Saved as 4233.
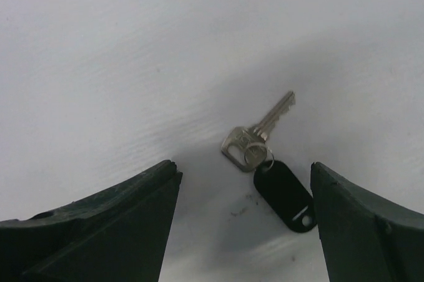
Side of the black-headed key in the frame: right.
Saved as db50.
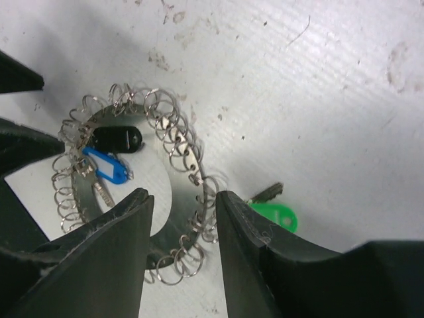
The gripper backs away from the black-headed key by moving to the right.
